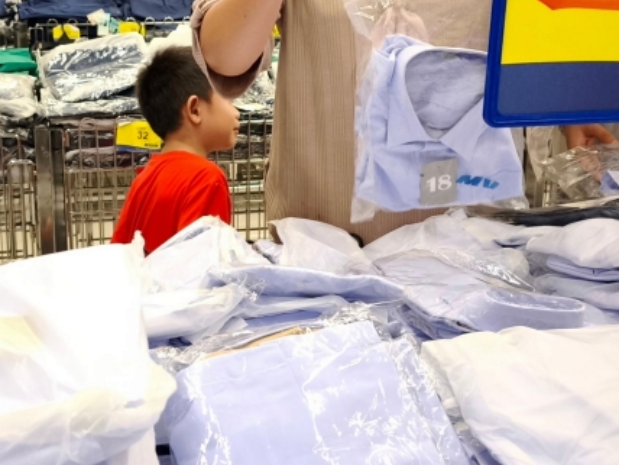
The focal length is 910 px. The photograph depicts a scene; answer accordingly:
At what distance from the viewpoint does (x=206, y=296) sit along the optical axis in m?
1.20

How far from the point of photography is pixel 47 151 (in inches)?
120

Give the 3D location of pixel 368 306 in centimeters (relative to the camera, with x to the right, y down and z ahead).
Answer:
(8, 10, 127)

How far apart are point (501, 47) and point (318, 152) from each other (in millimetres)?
709

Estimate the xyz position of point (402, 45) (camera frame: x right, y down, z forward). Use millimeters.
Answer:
(132, -267, 1294)

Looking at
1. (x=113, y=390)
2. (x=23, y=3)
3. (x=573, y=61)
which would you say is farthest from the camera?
(x=23, y=3)

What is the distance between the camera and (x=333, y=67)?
1751 mm

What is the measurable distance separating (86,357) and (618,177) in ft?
3.79

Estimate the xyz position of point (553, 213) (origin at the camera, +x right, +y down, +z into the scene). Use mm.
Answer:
(415, -35, 1603)

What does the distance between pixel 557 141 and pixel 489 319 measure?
696 millimetres

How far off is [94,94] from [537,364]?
2.40 metres

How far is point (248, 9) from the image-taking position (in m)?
1.49

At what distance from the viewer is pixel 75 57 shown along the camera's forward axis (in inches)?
135

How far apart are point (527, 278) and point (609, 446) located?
1.59 ft

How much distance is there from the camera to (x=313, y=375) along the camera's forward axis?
102cm

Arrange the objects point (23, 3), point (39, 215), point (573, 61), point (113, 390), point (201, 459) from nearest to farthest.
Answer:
point (113, 390), point (201, 459), point (573, 61), point (39, 215), point (23, 3)

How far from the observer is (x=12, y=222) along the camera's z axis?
3105 millimetres

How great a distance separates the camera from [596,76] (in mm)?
1172

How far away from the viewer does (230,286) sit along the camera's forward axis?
124 cm

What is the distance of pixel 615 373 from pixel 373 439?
31 centimetres

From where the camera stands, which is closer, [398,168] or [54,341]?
[54,341]

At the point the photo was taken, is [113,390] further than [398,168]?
No

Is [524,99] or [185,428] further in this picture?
[524,99]
